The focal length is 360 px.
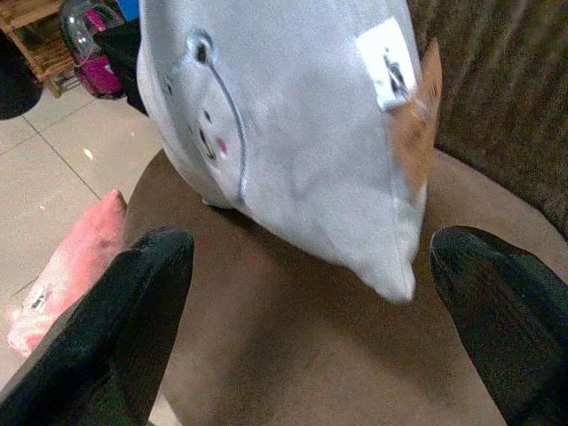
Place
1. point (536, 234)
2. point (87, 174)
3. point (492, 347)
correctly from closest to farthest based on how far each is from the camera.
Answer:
point (492, 347)
point (536, 234)
point (87, 174)

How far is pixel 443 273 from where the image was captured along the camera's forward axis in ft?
0.317

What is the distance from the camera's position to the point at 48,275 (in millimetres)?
562

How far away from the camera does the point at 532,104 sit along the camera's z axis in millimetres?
414

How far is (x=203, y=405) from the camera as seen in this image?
0.360 meters

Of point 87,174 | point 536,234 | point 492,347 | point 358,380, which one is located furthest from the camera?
point 87,174

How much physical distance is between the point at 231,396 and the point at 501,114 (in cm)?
45.7

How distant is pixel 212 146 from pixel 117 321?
0.178 metres

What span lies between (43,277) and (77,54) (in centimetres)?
101.6

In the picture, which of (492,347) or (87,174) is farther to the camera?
(87,174)

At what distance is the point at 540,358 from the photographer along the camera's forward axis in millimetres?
63

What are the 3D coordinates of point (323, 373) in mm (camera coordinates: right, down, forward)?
(41, 164, 352)

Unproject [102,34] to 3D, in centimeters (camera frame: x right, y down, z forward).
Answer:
(-60.7, -58.3, 121.0)

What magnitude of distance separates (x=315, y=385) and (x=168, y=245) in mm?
319

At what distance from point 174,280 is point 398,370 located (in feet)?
1.095

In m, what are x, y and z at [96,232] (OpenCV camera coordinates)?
(-0.298, 0.042, 0.574)

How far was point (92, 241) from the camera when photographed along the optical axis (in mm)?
566

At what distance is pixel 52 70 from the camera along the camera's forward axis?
1272 mm

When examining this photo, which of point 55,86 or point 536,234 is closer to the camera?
point 536,234

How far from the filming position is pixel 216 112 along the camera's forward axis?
20.8 cm

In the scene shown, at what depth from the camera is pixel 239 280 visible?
0.420 m

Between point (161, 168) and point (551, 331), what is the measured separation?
588 mm
